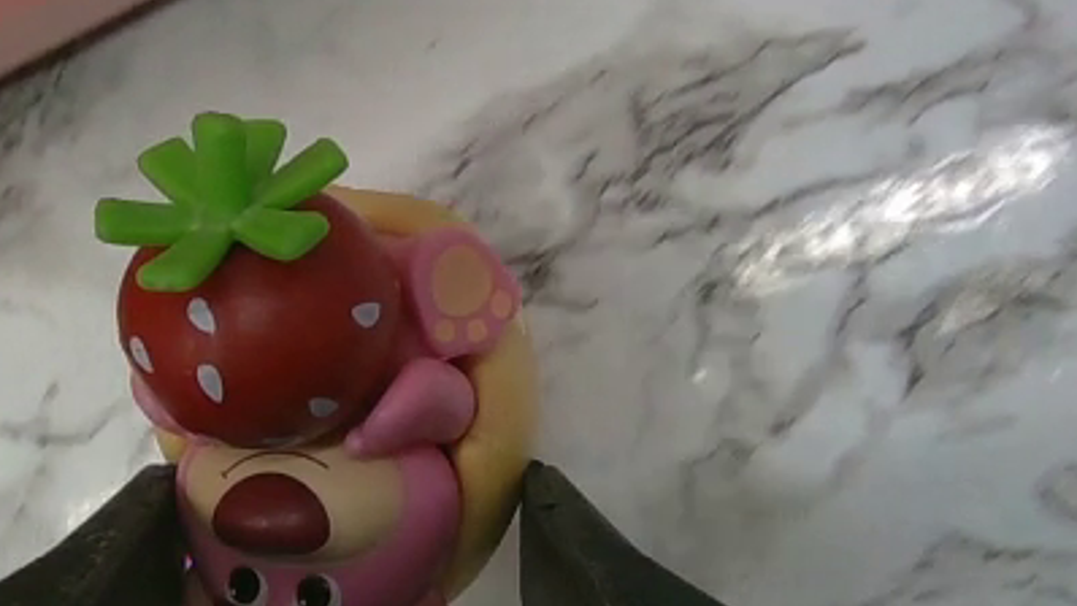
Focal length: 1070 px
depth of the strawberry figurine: 11 cm
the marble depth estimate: 18 cm
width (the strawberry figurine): 3 cm
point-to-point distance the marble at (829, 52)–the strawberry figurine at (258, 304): 12 cm
